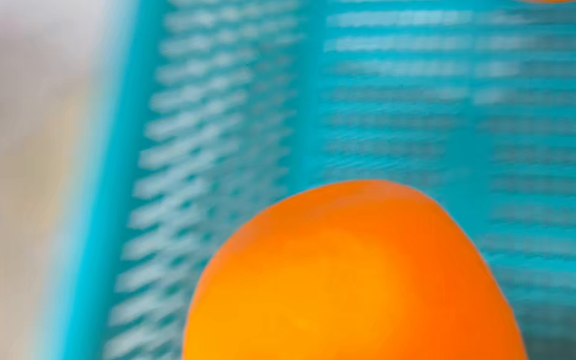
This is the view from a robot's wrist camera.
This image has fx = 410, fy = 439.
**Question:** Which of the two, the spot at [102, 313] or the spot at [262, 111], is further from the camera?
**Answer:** The spot at [262, 111].

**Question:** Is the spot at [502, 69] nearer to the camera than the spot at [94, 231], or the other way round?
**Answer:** The spot at [94, 231].

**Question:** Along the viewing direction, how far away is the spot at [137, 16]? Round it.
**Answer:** 6 in.

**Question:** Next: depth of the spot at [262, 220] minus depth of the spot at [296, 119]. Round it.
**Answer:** -6 in.

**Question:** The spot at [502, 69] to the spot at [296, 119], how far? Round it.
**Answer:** 5 in.

